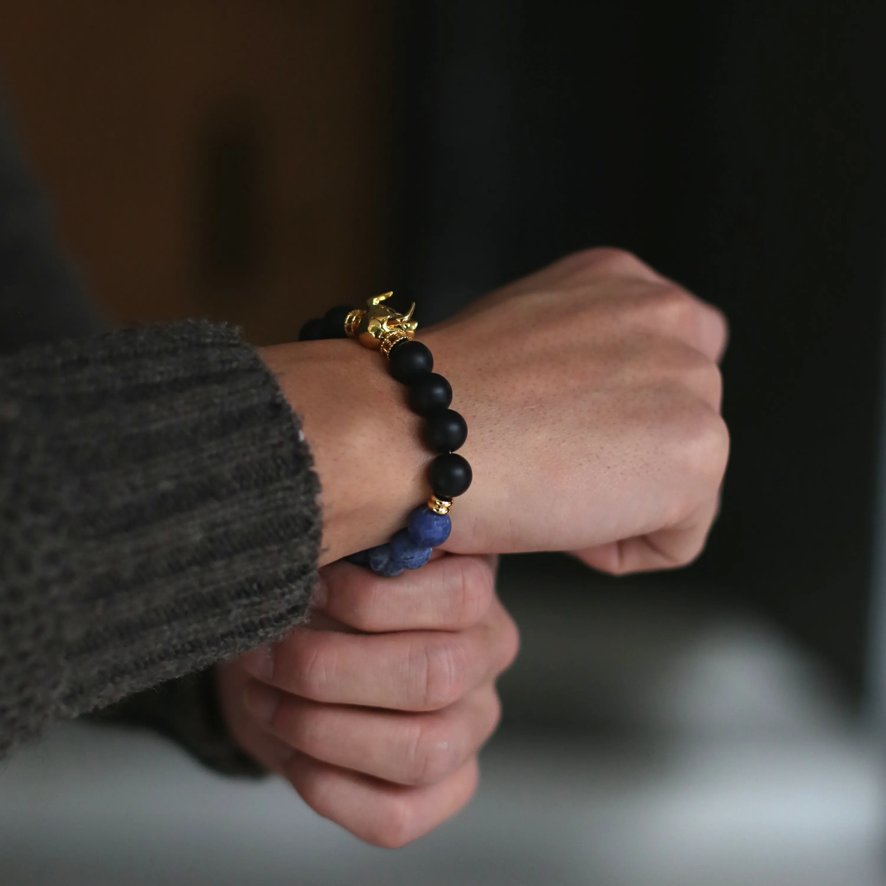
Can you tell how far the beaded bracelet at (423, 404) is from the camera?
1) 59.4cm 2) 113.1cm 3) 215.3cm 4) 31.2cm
4
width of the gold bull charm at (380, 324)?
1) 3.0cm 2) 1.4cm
2
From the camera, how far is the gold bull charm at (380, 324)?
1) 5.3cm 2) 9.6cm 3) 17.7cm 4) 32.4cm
4
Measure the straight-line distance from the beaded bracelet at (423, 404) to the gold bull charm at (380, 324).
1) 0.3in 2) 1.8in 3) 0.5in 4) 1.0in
4
